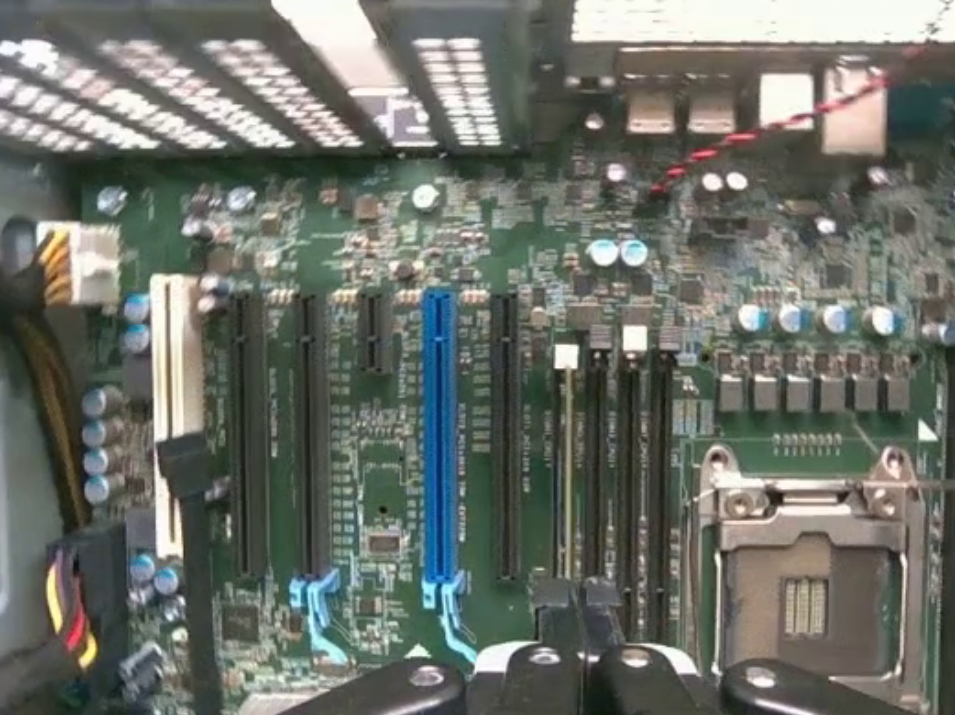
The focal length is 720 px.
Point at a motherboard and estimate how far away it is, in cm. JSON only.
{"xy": [468, 380], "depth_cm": 22.9}
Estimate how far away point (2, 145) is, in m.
0.201
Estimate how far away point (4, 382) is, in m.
0.206
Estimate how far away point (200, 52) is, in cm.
13.8
